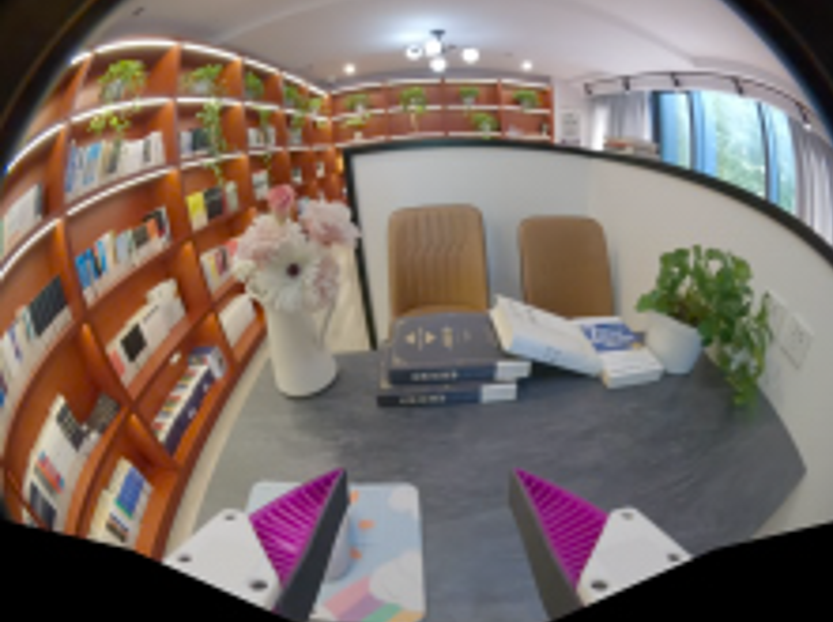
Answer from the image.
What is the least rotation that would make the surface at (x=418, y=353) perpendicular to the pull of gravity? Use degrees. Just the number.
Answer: 2
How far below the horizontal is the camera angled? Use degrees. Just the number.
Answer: 28
